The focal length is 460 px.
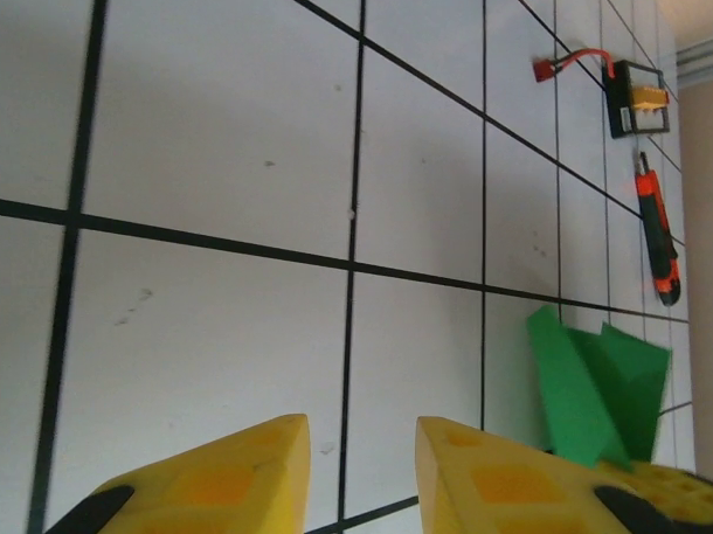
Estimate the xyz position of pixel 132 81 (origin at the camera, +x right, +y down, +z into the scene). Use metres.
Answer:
(-0.065, -0.054, 0.133)

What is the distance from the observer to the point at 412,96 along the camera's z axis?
223 mm

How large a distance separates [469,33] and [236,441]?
261 millimetres

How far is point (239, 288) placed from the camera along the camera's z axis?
0.15 metres

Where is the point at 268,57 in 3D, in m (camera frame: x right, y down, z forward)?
(-0.032, -0.076, 0.167)

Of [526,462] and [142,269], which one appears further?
[142,269]

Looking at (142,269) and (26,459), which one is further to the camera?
(142,269)

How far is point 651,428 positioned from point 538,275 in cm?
10.7

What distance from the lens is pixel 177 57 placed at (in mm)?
143

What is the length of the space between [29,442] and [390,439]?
5.19 inches

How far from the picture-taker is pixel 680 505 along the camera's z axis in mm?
193

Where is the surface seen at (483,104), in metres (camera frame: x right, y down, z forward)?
(0.074, -0.094, 0.269)

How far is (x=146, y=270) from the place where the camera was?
13.2 centimetres

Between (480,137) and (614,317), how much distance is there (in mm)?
234

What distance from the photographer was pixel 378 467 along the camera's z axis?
19.0cm

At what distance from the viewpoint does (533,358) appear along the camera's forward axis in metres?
0.29

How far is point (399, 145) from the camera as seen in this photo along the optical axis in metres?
0.21

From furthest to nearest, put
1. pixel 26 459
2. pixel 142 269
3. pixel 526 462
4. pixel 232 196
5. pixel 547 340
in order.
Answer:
pixel 547 340, pixel 232 196, pixel 142 269, pixel 26 459, pixel 526 462

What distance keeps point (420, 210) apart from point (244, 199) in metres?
0.09

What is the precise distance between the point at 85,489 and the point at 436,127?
8.11 inches

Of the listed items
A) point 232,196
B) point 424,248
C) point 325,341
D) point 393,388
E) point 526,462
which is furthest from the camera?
point 424,248

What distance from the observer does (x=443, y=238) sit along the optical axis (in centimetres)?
23.3

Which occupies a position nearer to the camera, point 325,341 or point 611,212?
point 325,341
